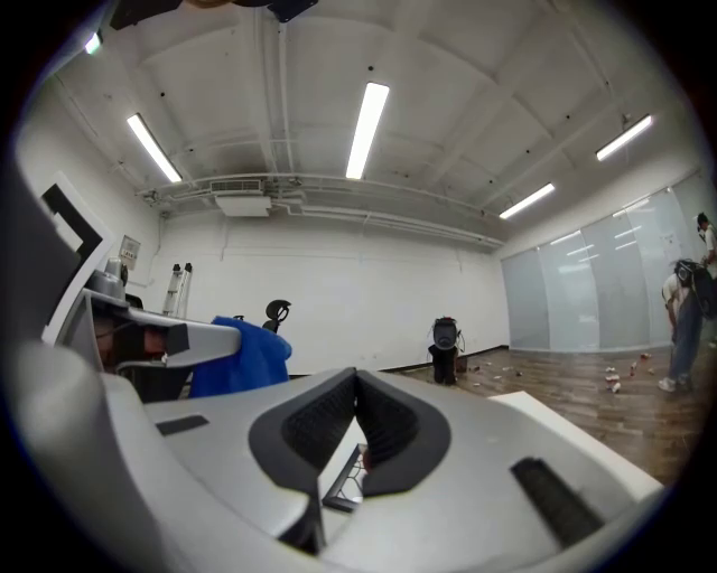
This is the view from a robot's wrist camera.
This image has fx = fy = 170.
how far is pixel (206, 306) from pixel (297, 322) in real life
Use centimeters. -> 177.2 centimeters.
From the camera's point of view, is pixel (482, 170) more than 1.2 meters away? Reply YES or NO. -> YES.
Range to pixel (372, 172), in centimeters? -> 302.0 centimeters.
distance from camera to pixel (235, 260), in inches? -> 107.7 inches.
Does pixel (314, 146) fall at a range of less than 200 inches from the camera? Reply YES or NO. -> YES.
